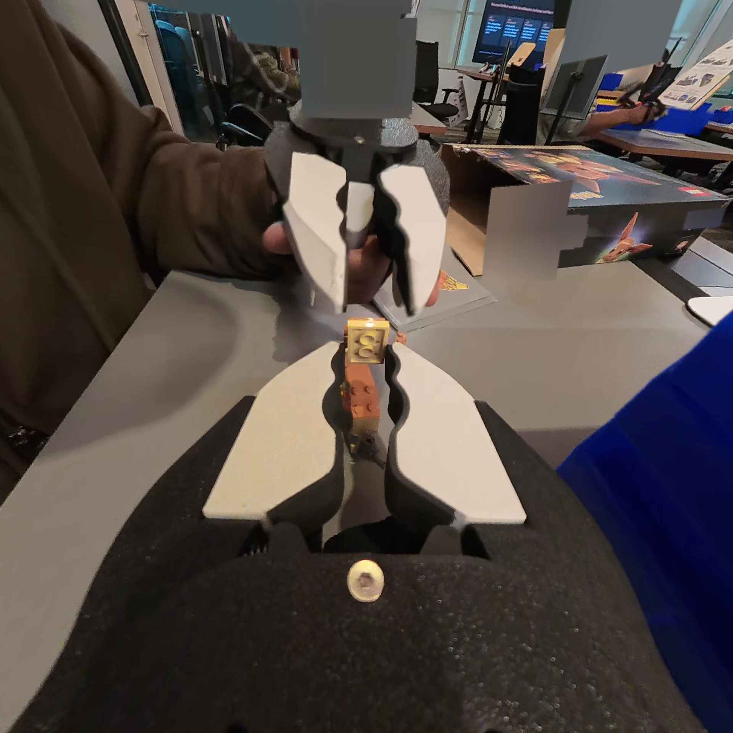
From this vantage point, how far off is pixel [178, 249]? Its depth is about 30 centimetres.
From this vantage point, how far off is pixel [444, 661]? Its depth is about 4 centimetres.
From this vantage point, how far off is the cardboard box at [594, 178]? Its depth is about 40 centimetres.
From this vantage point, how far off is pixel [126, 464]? Its depth is about 18 centimetres.
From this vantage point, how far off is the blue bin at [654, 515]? Its depth is about 12 centimetres.
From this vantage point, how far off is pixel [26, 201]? Its depth is about 18 centimetres.
